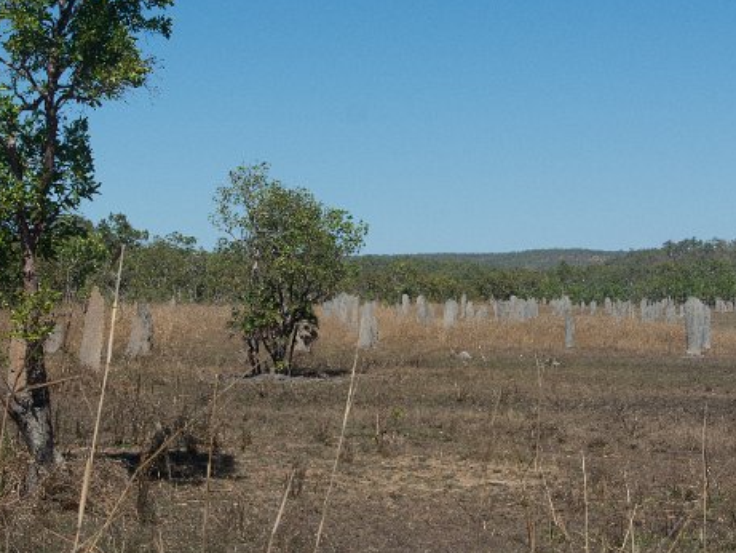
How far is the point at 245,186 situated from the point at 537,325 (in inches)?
717

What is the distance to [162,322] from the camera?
3255 centimetres

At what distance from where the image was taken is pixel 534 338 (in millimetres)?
33523

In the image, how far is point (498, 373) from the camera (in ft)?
76.1

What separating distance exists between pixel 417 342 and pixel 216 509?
70.3 ft

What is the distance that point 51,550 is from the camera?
7.99 meters

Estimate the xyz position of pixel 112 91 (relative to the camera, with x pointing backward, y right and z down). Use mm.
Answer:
(-9846, -2186, -1578)

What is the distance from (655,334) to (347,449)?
2340 centimetres

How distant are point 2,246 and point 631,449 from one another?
7808mm

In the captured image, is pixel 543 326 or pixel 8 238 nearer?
pixel 8 238

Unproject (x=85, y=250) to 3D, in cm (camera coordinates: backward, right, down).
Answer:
(-982, -239, -23)

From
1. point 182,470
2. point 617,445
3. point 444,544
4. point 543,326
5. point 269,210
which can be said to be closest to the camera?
point 444,544

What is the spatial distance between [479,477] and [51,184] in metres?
5.27

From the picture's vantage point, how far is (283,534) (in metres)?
8.83

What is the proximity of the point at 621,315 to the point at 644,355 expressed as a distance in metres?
22.9

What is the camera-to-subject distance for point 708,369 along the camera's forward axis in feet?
83.7

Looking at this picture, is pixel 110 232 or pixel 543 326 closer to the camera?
pixel 110 232

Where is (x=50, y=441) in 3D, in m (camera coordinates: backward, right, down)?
(-9.82, -2.66, 1.38)

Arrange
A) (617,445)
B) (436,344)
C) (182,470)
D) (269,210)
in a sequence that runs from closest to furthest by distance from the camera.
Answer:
1. (182,470)
2. (617,445)
3. (269,210)
4. (436,344)

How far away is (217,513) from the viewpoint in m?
9.56

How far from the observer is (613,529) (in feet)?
30.3

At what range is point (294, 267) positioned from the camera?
866 inches

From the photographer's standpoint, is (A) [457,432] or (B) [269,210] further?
(B) [269,210]
